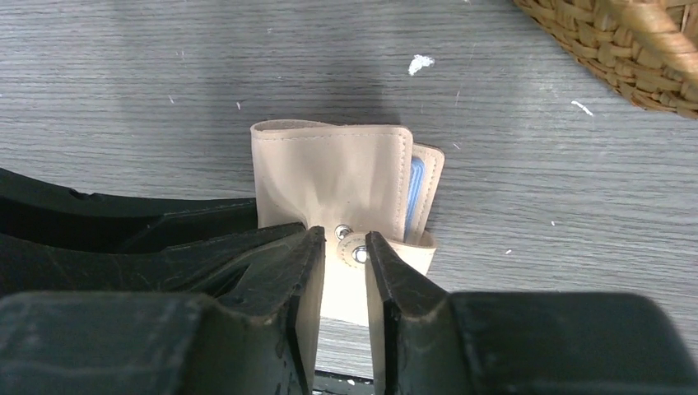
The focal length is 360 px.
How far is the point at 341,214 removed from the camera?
0.508 ft

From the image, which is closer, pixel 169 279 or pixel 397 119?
pixel 169 279

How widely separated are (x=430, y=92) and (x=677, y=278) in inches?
5.56

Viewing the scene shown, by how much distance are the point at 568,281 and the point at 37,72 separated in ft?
0.93

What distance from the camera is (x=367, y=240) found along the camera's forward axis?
147mm

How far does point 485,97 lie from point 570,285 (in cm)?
10.3

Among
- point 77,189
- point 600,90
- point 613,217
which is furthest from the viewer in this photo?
point 77,189

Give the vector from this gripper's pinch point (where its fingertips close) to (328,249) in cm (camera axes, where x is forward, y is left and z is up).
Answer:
(1.5, 0.8, -0.7)

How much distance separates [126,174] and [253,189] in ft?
0.25

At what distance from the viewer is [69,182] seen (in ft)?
0.67

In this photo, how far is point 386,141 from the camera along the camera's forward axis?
0.451ft

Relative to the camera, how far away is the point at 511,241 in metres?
0.17

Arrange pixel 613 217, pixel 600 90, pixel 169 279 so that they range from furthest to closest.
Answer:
1. pixel 613 217
2. pixel 600 90
3. pixel 169 279

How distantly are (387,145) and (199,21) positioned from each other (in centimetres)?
9.7

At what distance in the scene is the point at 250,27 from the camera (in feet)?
0.49

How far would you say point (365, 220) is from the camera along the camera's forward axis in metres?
0.15

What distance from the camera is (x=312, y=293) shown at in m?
0.12

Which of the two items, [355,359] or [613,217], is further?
[355,359]

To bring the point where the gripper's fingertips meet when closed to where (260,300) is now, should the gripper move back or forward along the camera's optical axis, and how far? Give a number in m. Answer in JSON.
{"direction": "back", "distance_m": 0.073}

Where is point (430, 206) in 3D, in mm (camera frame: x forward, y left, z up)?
(168, -38, -4)

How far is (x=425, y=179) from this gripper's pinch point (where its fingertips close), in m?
0.04

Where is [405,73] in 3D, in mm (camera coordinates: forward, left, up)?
(144, -22, 51)

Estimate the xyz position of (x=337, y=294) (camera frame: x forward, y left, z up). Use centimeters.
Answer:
(17.6, 0.7, -4.7)

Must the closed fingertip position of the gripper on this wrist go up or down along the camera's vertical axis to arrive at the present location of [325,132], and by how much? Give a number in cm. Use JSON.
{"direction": "up", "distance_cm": 4.3}

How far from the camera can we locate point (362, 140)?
13.8cm

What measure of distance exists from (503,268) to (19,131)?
0.886 feet
